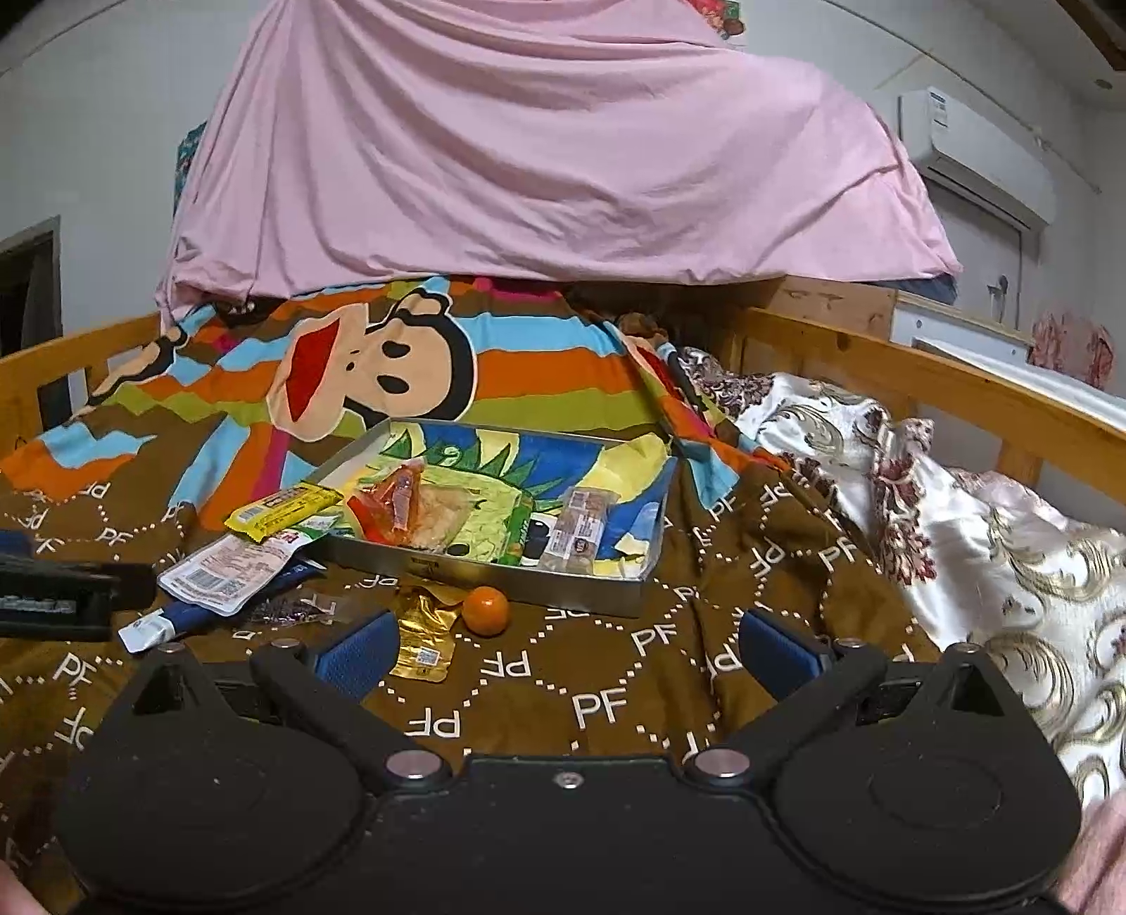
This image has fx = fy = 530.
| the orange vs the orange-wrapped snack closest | the orange |
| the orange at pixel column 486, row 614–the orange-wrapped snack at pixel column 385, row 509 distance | 14.6 cm |
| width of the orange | 3.5 cm |
